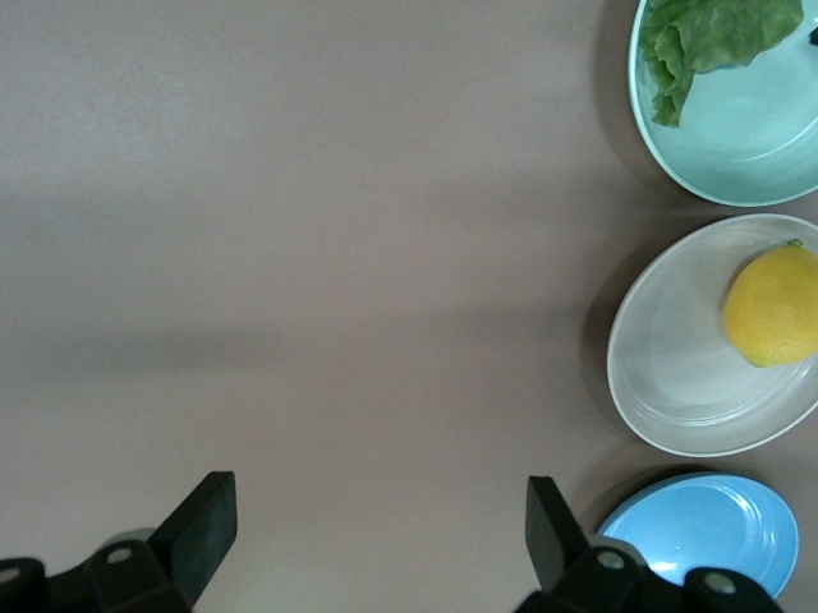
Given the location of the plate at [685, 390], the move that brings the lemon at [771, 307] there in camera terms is 1.6 centimetres left, 6.8 centimetres down and 7.5 centimetres forward.
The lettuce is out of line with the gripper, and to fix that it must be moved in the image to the left.
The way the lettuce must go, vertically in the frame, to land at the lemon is down.
